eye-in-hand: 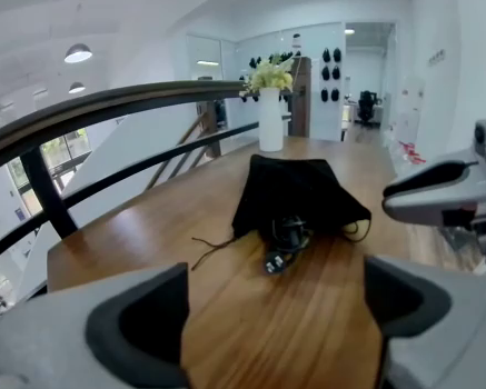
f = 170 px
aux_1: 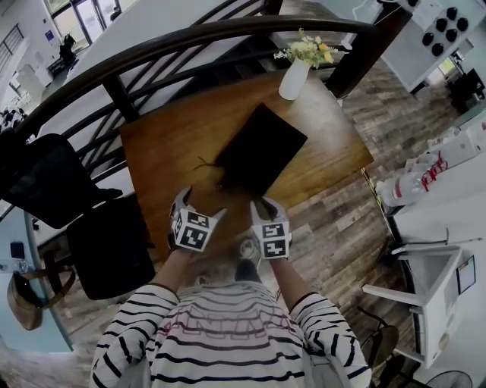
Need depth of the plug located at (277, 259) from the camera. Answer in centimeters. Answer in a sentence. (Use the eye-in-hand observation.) The estimated depth of the plug located at (277, 259) from the camera is 19.7 centimeters.
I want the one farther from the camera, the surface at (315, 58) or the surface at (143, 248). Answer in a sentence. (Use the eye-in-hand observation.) Comparing the surface at (315, 58) with the surface at (143, 248), the object at greater depth is the surface at (315, 58).
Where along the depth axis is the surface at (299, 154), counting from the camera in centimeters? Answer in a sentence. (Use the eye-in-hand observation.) The surface at (299, 154) appears at a camera distance of 59.1 centimeters.
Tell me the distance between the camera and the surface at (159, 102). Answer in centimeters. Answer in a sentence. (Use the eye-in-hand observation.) The distance from the camera to the surface at (159, 102) is 49.0 centimeters.
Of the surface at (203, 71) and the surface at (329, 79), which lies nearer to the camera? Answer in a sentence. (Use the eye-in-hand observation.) Depth-wise, of the surface at (203, 71) and the surface at (329, 79), the nearer is the surface at (329, 79).
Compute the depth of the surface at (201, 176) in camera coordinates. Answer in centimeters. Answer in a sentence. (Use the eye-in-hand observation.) The surface at (201, 176) has a depth from the camera of 51.5 centimeters.
